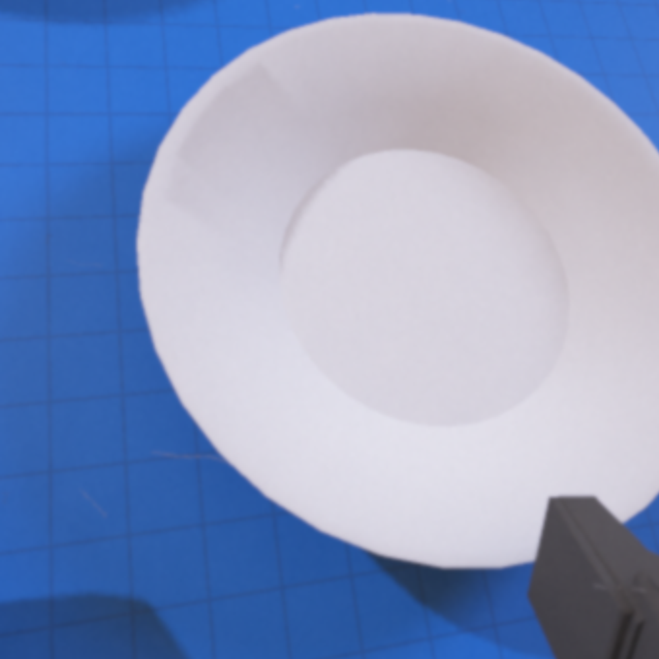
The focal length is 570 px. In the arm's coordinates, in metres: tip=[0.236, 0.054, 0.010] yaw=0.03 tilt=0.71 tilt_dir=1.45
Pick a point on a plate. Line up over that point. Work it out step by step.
Plate: pixel (427, 287)
Spot straight below the gripper: (248, 542)
Gap right in the image ≈ 0.042 m
Gap up in the image ≈ 0.064 m
Image right, in the arm's axes = (cos(yaw), sin(yaw)) = (cos(0.03), sin(0.03)) = (1.000, 0.030)
Image up, in the arm's axes = (-sin(yaw), cos(yaw)) = (-0.030, 1.000)
Move = gap right · image right + gap up · image up = 0.042 · (1.000, 0.030) + 0.064 · (-0.030, 1.000) = (0.040, 0.065) m
Target = tip + move = (0.236, 0.054) + (0.040, 0.065) = (0.276, 0.119) m
Distance to move = √(0.040² + 0.065²) = 0.076 m
Lined up before moving (within 0.02 m)? 0.076 ≥ 0.02, so no
